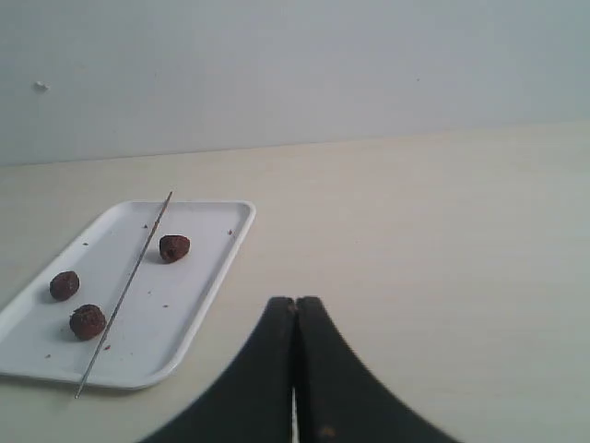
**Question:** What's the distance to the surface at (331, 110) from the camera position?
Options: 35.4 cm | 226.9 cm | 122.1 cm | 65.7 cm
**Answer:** 65.7 cm

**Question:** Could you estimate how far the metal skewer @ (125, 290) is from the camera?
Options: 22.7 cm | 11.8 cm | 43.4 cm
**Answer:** 43.4 cm

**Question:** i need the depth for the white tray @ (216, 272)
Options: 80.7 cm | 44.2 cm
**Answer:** 44.2 cm

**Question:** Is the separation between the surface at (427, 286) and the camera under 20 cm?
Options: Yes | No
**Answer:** No

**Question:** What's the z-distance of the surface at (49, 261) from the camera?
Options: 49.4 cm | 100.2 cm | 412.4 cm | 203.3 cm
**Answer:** 49.4 cm

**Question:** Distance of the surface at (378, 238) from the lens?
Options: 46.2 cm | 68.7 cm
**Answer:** 46.2 cm

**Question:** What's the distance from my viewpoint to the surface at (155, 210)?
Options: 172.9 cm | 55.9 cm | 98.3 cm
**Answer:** 55.9 cm

